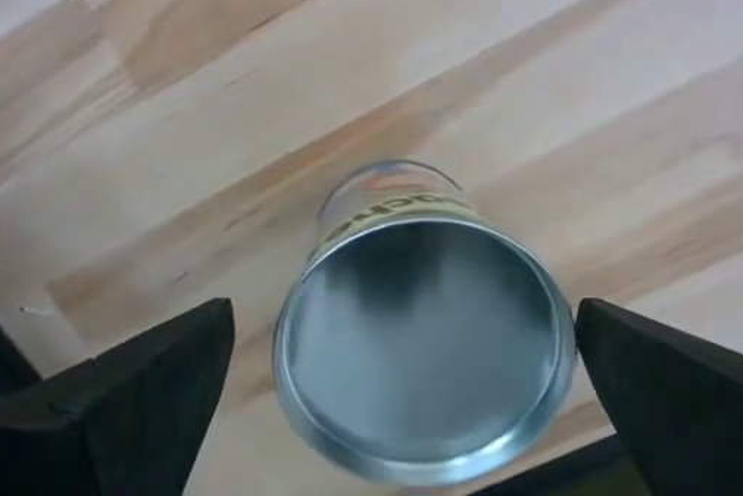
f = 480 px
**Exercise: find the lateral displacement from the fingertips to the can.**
Right by 0.003 meters.

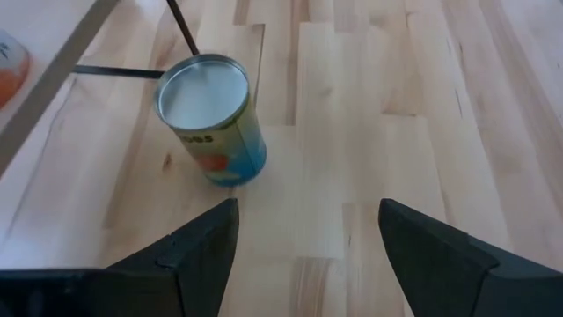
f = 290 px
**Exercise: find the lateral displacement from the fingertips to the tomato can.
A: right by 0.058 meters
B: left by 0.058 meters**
B

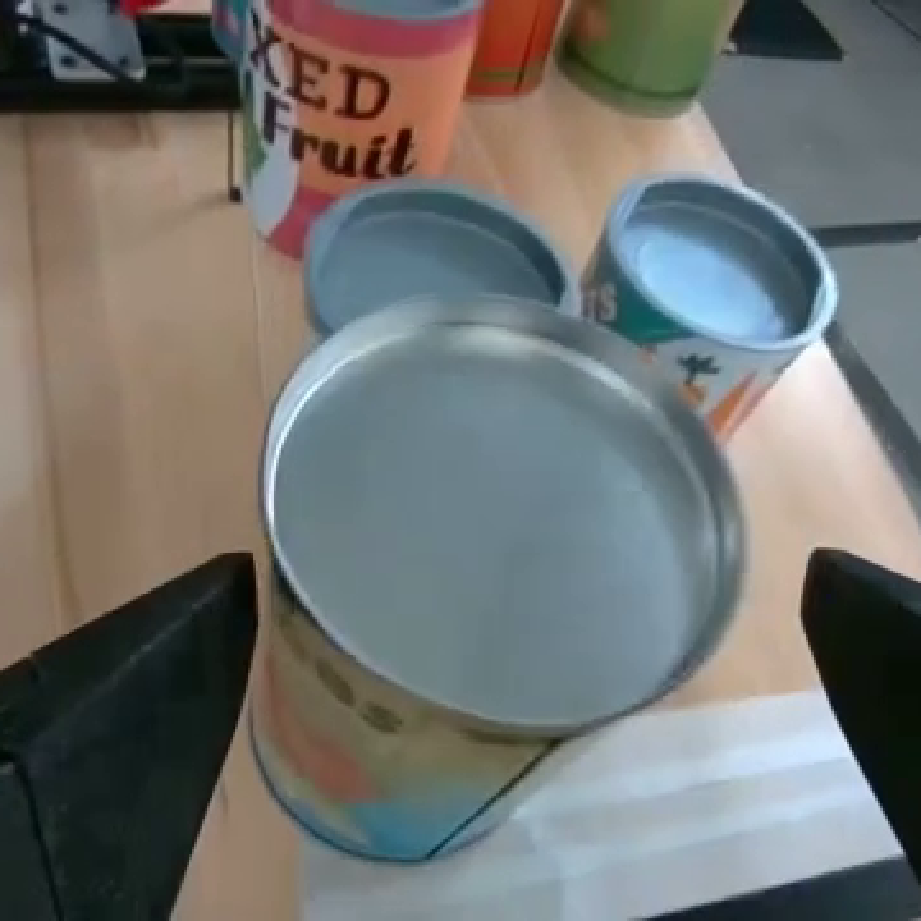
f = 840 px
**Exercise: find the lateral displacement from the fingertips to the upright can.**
Left by 0.008 meters.

